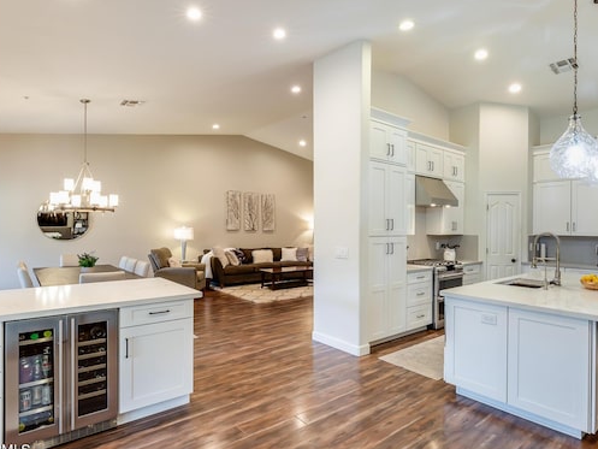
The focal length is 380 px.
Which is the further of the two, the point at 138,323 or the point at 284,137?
the point at 284,137

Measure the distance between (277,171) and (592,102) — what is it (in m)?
7.49

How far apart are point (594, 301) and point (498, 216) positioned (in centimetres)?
365

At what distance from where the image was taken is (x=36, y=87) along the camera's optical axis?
5.07 meters

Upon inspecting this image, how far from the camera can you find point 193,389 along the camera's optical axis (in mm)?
3144

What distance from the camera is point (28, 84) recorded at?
496cm

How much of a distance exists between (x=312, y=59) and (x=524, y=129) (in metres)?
3.99

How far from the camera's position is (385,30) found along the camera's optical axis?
402 cm

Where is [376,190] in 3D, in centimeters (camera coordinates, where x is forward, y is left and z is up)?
(447, -93, 40)

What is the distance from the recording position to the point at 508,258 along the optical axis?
6050 mm

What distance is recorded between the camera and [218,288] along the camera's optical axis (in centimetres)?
910

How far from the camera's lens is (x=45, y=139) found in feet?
26.6

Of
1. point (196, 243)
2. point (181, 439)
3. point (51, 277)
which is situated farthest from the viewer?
point (196, 243)

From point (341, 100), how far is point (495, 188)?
339 cm

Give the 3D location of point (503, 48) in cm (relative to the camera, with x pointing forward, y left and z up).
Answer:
(460, -260, 224)

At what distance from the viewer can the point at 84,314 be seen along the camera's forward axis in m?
2.63

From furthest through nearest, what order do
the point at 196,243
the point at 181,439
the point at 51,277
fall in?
the point at 196,243
the point at 51,277
the point at 181,439

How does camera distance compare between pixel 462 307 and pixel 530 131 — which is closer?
pixel 462 307

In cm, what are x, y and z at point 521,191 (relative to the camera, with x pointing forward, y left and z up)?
(612, -375, 55)

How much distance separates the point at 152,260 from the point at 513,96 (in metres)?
7.55

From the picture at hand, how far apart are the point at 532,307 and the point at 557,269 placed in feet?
3.37

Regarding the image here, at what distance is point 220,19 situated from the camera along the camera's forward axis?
355cm

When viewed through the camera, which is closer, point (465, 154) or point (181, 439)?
point (181, 439)
